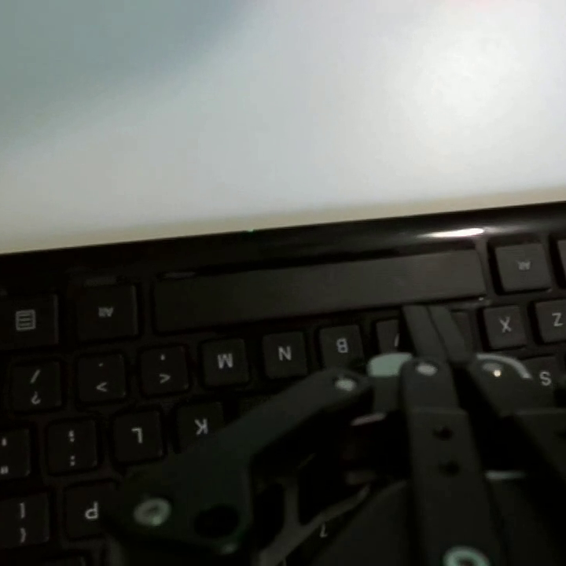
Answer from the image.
> For the space bar, is its width over 0.03 m? Answer yes or no.
no
> How long does the space bar measure from end to end? No need to be exact.
0.11 m
